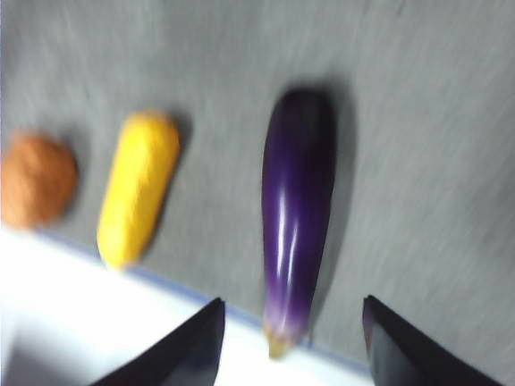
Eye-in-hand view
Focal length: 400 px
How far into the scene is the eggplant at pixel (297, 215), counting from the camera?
10.1in
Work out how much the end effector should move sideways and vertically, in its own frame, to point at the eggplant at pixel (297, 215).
0.1in right, 0.9in down
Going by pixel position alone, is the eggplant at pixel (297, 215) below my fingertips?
no
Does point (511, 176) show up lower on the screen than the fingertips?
no
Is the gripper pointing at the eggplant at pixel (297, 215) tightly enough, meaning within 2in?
yes
